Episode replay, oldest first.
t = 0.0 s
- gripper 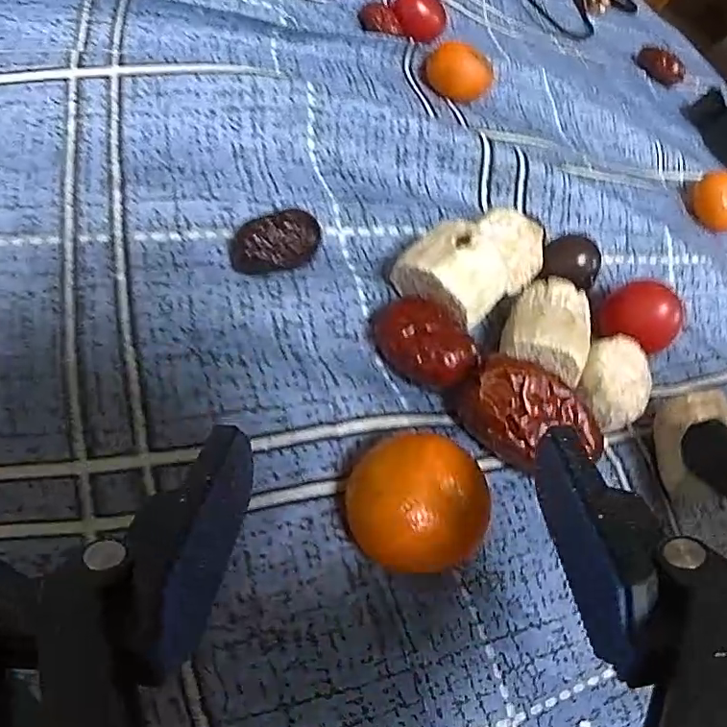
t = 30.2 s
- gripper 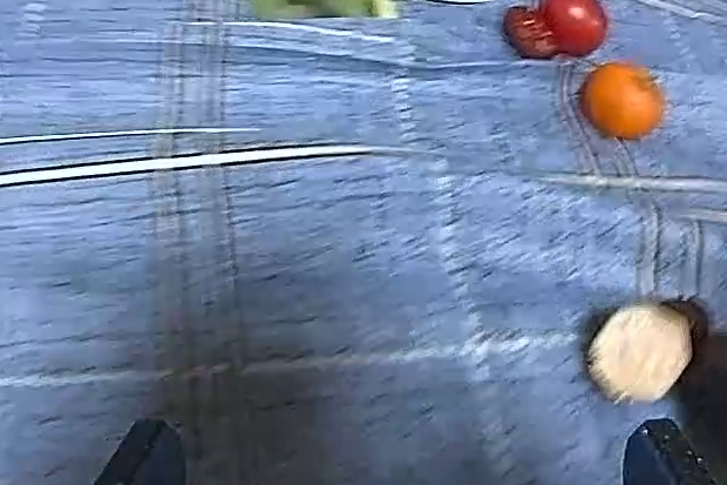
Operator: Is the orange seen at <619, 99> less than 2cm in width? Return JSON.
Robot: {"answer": false}
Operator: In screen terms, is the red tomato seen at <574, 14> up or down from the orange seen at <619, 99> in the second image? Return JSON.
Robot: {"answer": "up"}
